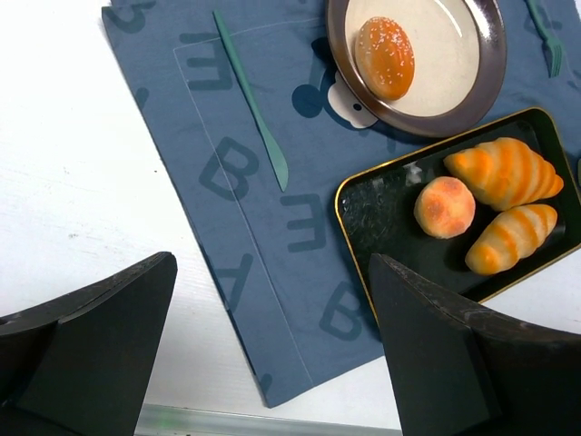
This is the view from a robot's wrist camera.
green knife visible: yep
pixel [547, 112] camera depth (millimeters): 432
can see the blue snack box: nope
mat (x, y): [272, 236]
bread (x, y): [384, 56]
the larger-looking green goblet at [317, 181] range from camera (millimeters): no larger-looking green goblet in this image
